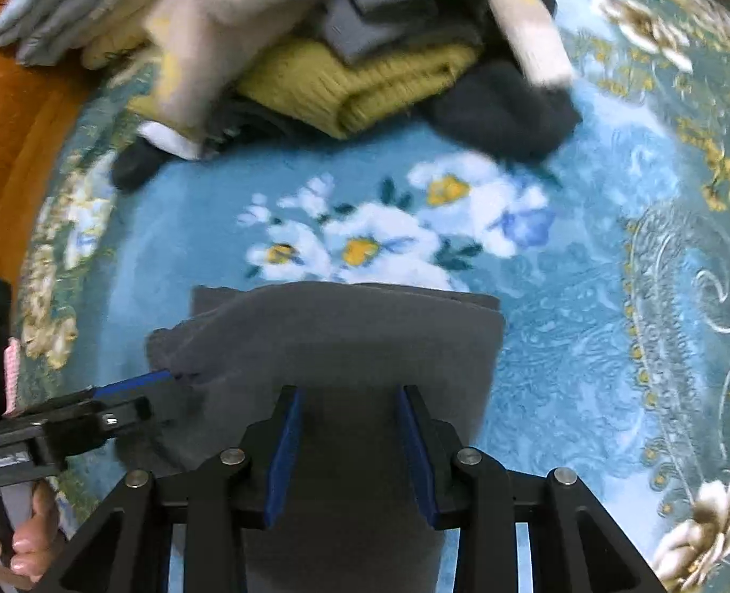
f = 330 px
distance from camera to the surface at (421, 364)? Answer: 13.0 cm.
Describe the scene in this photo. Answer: A gripper with black jaws is held over a dark grey piece of fabric lying on a blue floral cloth. A pile of clothes in several colours sits at the top, and another gripper with someone's fingers near it shows at the left edge.
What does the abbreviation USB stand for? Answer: Universal Serial Bus
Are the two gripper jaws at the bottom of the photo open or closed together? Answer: They are open, with a clear gap between them.
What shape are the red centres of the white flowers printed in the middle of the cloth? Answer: The centres are yellow, not red, and roughly round.
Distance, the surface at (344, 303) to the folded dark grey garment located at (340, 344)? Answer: 1.7 cm.
